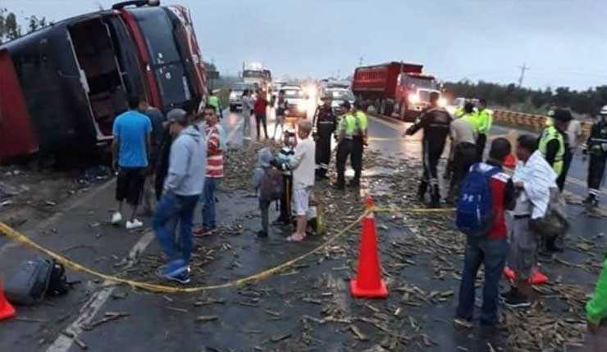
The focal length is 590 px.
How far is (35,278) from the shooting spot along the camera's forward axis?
221 inches

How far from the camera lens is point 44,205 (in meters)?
10.2

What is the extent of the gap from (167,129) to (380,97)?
1359 inches

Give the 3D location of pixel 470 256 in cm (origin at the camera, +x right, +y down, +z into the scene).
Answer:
(155, 75, 545)

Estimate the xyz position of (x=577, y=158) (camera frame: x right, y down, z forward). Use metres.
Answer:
(10.41, -0.67, 22.27)

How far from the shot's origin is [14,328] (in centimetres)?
510

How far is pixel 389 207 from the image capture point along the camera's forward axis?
35.0 ft

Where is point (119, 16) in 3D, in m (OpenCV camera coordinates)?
(-3.84, -3.33, 12.23)

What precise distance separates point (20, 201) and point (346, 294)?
6.95m

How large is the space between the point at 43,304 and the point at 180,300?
1.29 metres

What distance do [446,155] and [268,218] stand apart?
10.6 metres

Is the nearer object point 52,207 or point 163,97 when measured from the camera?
point 52,207

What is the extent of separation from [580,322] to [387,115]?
34.4m

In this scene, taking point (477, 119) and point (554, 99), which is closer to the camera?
point (477, 119)

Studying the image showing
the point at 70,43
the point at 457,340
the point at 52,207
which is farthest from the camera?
the point at 70,43

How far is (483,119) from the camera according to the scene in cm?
1299

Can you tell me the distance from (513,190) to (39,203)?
8338 millimetres

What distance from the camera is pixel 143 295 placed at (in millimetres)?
5953

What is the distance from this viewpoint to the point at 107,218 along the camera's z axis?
9.23 metres

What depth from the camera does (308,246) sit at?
7.91 m

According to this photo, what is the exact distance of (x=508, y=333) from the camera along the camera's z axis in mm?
5371

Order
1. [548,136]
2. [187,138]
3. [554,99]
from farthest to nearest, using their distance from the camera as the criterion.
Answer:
[554,99] > [548,136] > [187,138]

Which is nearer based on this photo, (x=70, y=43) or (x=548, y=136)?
(x=548, y=136)
